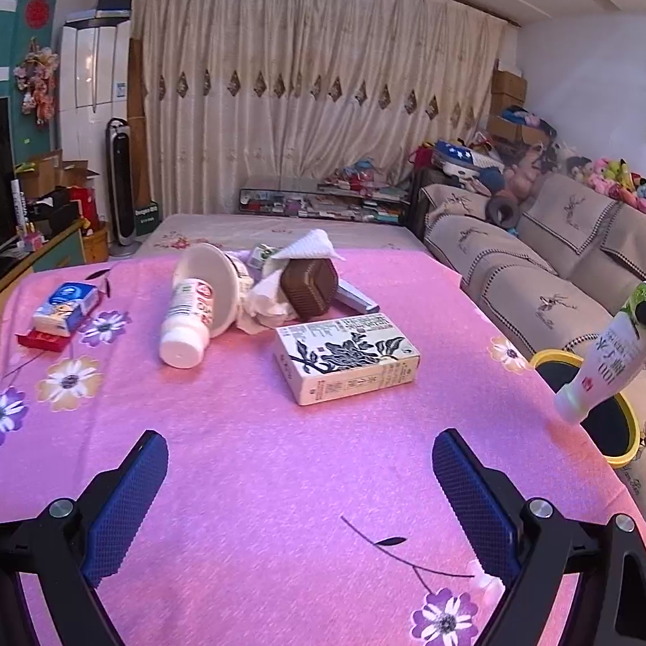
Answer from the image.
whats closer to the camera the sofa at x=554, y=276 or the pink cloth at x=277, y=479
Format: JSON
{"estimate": "pink cloth"}
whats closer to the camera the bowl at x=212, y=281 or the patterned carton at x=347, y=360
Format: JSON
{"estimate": "patterned carton"}
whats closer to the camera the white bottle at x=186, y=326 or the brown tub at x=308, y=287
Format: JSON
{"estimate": "white bottle"}
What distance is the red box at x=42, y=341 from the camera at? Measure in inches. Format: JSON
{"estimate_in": 11.8}
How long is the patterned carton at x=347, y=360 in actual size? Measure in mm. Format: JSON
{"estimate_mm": 122}
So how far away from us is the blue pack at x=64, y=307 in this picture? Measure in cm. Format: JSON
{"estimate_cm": 32.0}
